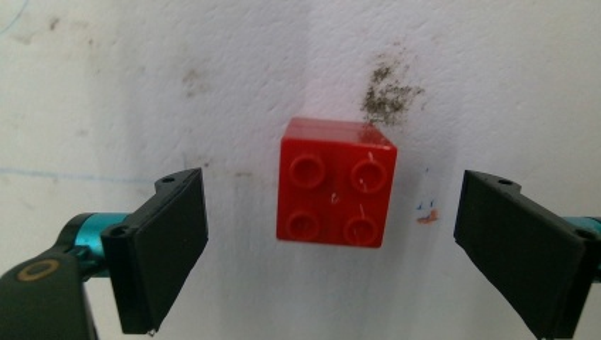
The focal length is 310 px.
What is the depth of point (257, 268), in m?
0.136
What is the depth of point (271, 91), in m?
0.115
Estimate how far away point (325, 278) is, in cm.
13.6
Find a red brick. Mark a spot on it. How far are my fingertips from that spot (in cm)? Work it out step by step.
Where the fingertips would meet: pixel (328, 187), depth ≈ 11.2 cm
Red brick: pixel (336, 183), depth ≈ 8.8 cm
Ahead = object depth - fingertip depth = 8.8 - 11.2 = -2.4 cm
Right of the fingertips ≈ 0.0 cm
Down from the fingertips ≈ -0.3 cm
Distance = sqrt(ahead^2 + right^2 + down^2) = sqrt((-2.4)^2 + 0.0^2 + (-0.3)^2) = 2.4 cm
